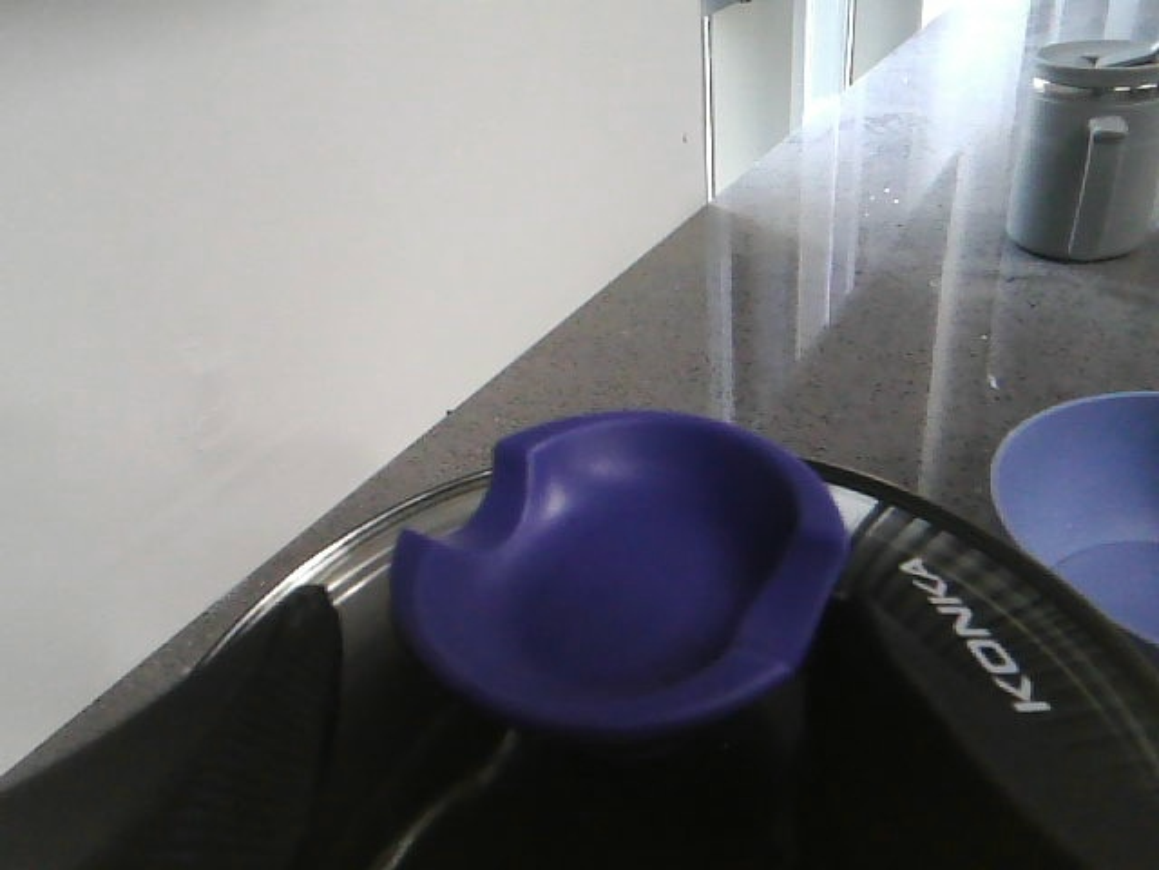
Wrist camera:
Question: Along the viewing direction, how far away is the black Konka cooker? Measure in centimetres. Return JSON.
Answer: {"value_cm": 8.2}

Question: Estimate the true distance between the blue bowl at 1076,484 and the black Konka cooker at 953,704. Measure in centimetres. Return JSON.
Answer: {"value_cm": 31.6}

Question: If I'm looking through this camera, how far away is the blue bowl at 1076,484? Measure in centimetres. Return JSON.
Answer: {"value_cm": 35.4}

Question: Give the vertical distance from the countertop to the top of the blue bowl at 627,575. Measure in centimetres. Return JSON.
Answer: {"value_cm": 18.9}

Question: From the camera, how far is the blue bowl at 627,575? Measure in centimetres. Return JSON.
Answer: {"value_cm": 13.4}

